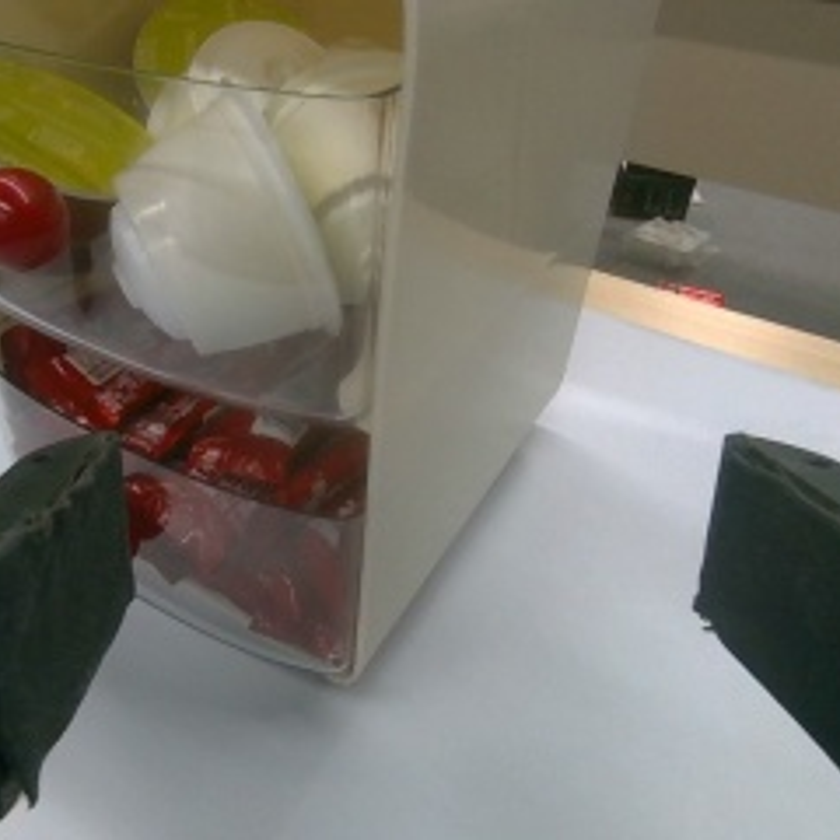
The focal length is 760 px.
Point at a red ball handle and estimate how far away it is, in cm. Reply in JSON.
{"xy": [15, 218], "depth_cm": 12.5}
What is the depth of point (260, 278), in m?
0.136
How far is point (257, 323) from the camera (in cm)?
13.9
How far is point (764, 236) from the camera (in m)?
2.092
